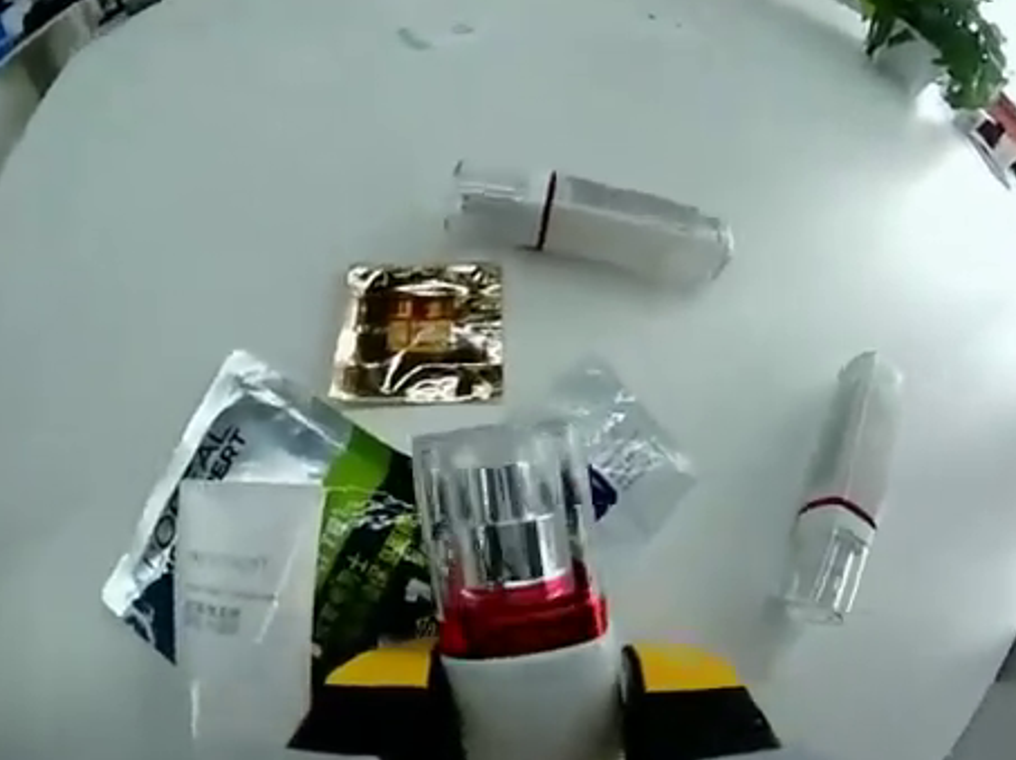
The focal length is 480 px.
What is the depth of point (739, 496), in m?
0.176
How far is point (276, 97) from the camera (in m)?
0.222
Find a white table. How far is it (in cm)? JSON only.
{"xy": [207, 167], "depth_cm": 19.7}
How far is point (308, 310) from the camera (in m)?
0.176
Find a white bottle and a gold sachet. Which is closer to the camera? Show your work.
White bottle: pixel (516, 568), depth ≈ 9.2 cm
Gold sachet: pixel (422, 330), depth ≈ 17.8 cm
Comparison: 9.2 < 17.8
Closer to the camera: white bottle
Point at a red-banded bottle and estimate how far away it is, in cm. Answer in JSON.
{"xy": [839, 487], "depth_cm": 15.4}
